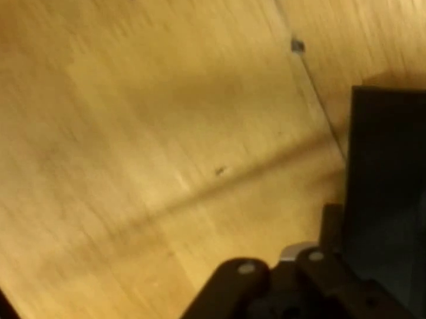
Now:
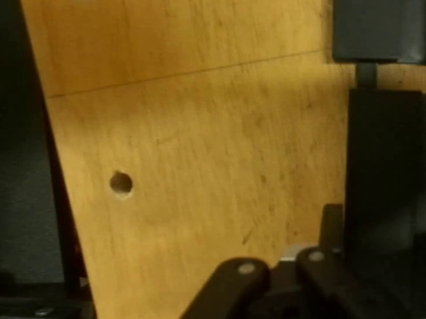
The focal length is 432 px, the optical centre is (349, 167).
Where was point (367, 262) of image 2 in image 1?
moved
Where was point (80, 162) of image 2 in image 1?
out of view
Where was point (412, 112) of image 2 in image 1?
moved
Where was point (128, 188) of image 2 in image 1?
out of view
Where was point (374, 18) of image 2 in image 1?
out of view
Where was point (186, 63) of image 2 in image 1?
out of view
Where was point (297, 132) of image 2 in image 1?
out of view
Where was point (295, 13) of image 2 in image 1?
out of view
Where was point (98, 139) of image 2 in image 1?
out of view
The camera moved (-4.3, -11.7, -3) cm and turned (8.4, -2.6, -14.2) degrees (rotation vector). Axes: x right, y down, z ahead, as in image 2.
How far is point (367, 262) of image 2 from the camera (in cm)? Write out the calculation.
Match in image 1: it moved, so can't triangulate
Depth by eye ≈ 14.6 cm
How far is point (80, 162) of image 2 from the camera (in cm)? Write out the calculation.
Match in image 1: out of view, so can't triangulate
Depth by eye ≈ 18.2 cm
